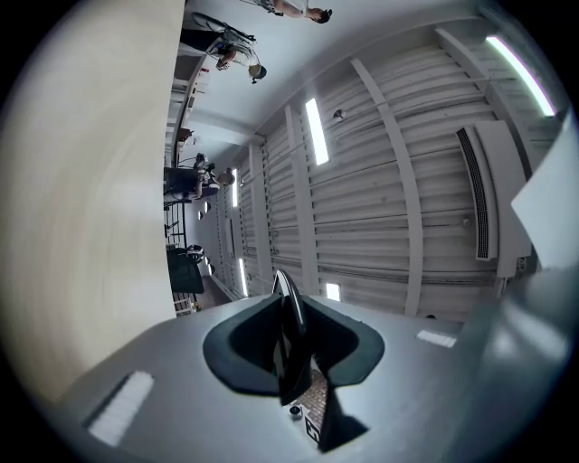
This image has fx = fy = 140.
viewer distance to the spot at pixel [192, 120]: 2.28 meters.
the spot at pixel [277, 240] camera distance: 3.58 meters.
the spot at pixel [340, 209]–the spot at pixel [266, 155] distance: 2.82 meters.
